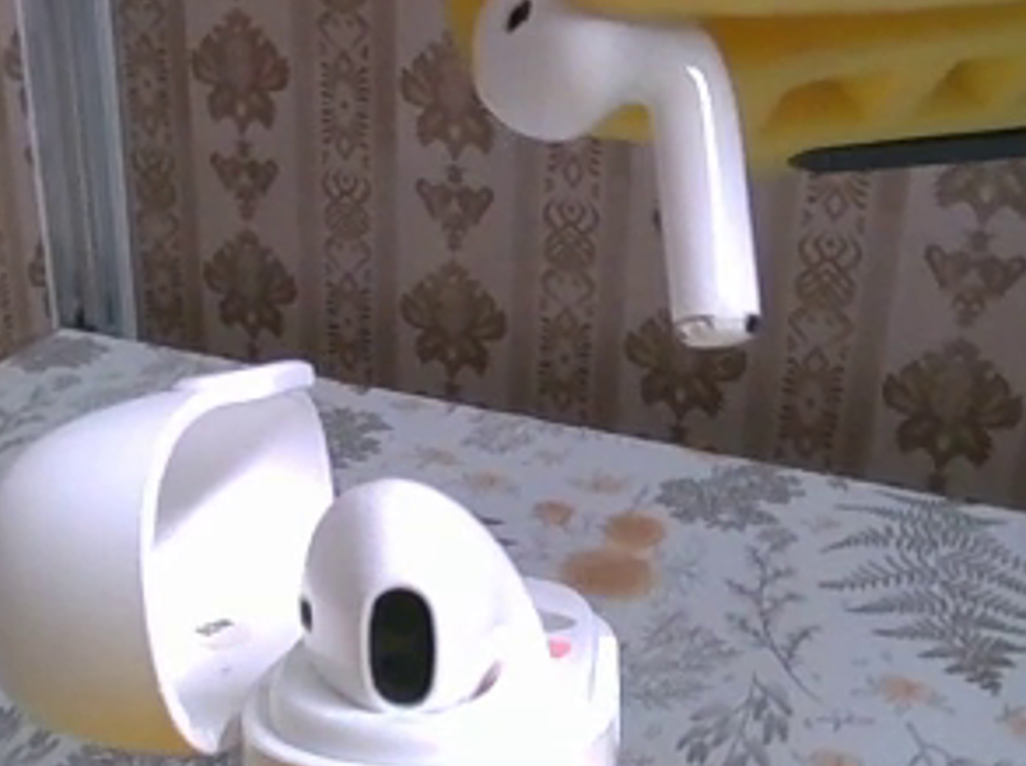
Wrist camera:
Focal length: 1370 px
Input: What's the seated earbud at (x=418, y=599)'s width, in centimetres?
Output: ~1.2 cm
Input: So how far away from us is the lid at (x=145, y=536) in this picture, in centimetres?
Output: ~7.0 cm
